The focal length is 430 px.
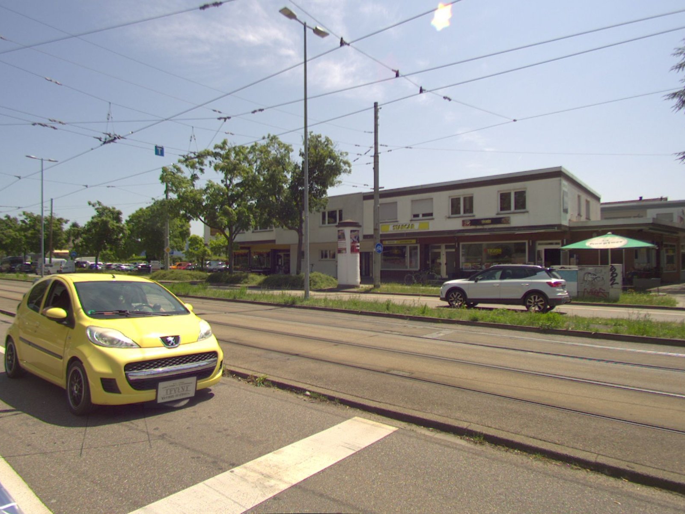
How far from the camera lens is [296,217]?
2850 cm

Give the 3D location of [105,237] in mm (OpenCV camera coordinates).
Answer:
(-29103, -2366, 50346)

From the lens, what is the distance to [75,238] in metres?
52.3

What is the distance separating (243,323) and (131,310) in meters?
5.30

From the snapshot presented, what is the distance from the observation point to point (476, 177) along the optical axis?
94.1ft

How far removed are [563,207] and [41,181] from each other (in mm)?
39173

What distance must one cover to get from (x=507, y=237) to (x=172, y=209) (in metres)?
25.2

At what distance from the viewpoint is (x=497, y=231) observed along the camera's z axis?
2763cm

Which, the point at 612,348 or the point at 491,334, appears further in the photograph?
the point at 491,334

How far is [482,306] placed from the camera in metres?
15.0

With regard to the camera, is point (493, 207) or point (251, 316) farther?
point (493, 207)

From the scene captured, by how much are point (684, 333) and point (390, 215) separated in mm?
24556

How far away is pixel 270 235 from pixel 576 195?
2518 cm

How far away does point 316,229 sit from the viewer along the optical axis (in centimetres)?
3713

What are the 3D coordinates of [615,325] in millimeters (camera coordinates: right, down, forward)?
(6212, 1522, 10248)

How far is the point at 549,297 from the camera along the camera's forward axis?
13.8 metres

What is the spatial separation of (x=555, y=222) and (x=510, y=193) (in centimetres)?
321

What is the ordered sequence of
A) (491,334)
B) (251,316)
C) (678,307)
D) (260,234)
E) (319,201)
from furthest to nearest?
(260,234) > (319,201) > (678,307) > (251,316) > (491,334)

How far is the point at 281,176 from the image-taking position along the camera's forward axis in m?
28.6

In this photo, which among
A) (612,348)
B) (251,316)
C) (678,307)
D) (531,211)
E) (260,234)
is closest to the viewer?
(612,348)

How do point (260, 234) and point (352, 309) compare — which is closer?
point (352, 309)

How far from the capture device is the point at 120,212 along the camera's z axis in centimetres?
5217

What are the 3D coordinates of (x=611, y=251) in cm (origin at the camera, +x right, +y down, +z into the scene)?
(1414, -31, 2370)
